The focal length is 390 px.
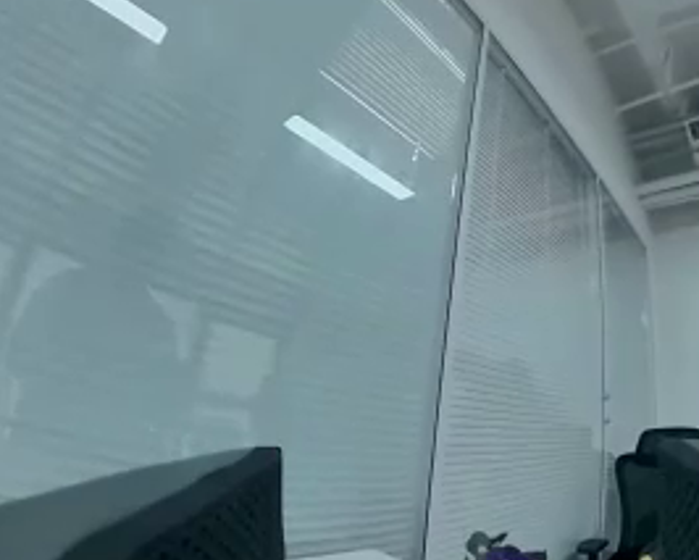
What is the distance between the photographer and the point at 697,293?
2.125 metres

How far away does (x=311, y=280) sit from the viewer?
715mm

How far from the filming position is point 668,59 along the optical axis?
5.918 feet

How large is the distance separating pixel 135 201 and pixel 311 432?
44.3 cm

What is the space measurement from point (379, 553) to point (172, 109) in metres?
0.813

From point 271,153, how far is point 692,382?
2877 millimetres

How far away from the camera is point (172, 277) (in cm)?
58.1

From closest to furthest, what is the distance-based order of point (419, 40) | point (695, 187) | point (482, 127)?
point (419, 40), point (482, 127), point (695, 187)

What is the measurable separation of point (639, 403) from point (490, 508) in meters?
1.604

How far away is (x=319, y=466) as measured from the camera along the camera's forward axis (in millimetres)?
672

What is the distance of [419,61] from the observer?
96.3cm

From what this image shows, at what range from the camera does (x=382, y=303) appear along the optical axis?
80.2cm

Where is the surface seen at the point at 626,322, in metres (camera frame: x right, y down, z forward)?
(1.485, 0.257, 1.804)

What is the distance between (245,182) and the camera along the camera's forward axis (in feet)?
2.170

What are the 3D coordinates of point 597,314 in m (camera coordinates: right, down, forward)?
(1.090, 0.170, 1.533)

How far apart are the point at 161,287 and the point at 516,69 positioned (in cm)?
143.5

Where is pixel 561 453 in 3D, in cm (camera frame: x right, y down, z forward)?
(68.0, 61.4, 116.3)

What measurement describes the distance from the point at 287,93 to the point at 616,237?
1.989m

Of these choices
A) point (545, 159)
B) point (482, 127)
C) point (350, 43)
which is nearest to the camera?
point (350, 43)

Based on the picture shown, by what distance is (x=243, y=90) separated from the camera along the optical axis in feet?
2.198

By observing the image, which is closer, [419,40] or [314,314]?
[314,314]

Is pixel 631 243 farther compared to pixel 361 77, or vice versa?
pixel 631 243

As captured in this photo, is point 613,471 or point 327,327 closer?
point 327,327
